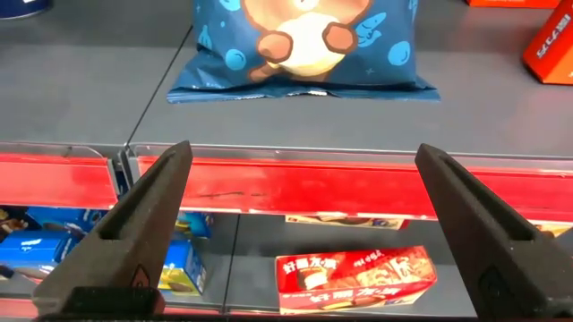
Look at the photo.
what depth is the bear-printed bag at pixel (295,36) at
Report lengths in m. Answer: 0.196
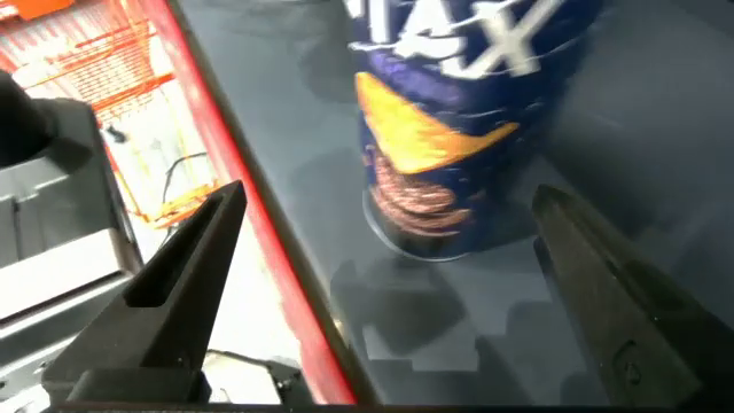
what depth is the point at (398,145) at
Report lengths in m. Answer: 0.112
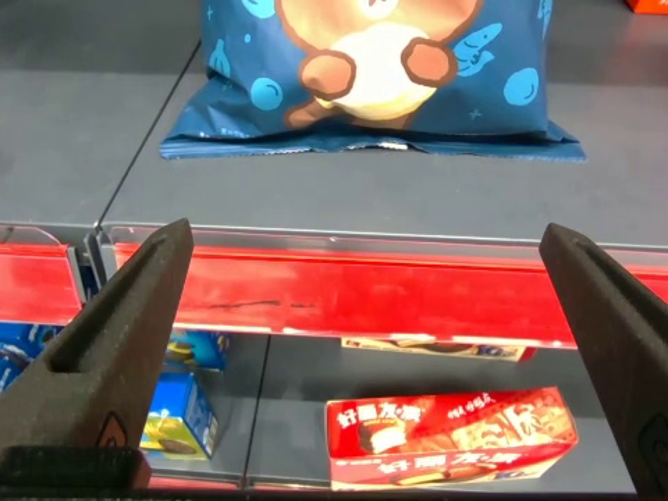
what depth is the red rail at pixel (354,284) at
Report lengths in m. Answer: 0.200
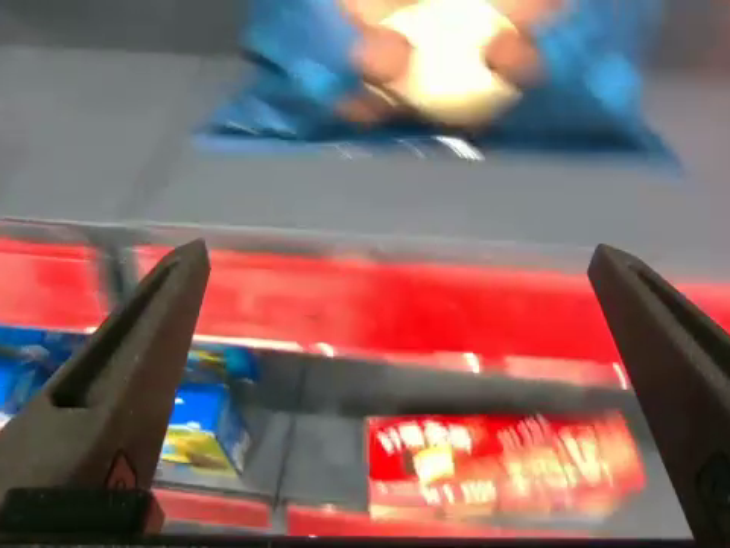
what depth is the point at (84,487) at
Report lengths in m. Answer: 0.067
